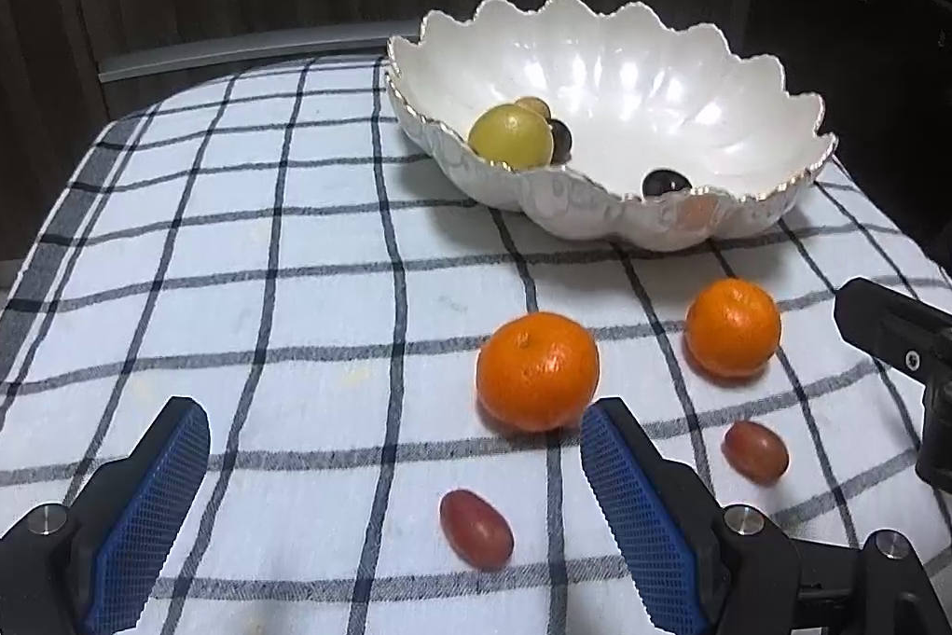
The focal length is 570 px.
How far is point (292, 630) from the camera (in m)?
0.15
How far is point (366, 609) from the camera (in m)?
0.16
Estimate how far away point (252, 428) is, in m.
0.21
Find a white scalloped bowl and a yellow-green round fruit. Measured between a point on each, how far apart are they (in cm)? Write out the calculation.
White scalloped bowl: pixel (646, 96), depth ≈ 40.4 cm
Yellow-green round fruit: pixel (506, 133), depth ≈ 29.8 cm
Difference across the image ≈ 14.8 cm
Depth difference = 40.4 - 29.8 = 10.6 cm
Straight-line distance = sqrt(difference across the image^2 + depth difference^2) = sqrt(14.8^2 + 10.6^2) = 18.2 cm
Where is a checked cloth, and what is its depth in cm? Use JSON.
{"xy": [253, 247], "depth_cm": 29.9}
